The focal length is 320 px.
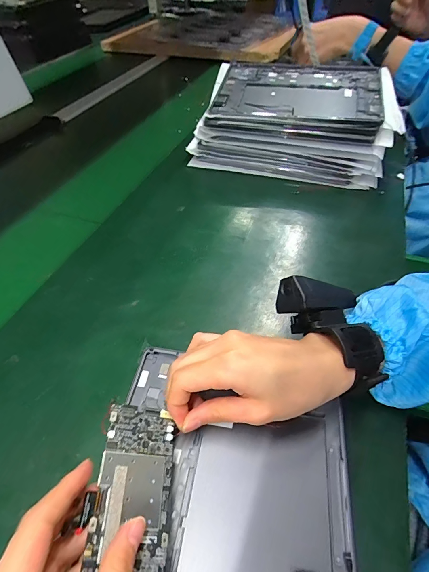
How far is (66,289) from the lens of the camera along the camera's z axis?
0.36m

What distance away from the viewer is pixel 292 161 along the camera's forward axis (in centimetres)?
50.0

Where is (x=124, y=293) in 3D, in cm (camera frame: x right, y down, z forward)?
(-10.0, 0.9, 35.7)

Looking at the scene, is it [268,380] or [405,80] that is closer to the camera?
[268,380]

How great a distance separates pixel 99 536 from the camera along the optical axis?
0.17 metres

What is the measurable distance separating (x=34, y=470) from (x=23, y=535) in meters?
0.12

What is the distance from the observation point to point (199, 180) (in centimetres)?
52.4

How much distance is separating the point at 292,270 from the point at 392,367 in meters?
0.17

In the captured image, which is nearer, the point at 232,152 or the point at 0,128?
the point at 232,152

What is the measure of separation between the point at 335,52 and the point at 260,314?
59.3 centimetres

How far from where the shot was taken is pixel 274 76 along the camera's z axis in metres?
0.54

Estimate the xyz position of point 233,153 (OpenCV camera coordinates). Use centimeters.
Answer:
(3.1, -21.6, 52.1)

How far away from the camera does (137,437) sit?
8.26 inches

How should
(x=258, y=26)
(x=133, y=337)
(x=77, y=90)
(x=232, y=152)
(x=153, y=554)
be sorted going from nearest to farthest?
(x=153, y=554), (x=133, y=337), (x=232, y=152), (x=258, y=26), (x=77, y=90)

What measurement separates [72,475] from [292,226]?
36.4 centimetres

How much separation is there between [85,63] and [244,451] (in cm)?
131.6

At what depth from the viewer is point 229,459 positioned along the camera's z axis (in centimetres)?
23.7

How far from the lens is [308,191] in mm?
494

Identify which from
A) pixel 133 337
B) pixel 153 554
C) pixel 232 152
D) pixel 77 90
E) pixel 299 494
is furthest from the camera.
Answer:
pixel 77 90

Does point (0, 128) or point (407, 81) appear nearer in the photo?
point (407, 81)

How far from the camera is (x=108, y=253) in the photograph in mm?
396

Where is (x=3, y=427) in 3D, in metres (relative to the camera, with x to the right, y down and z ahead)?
(-0.176, 0.118, 0.266)

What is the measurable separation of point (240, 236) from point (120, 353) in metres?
0.21
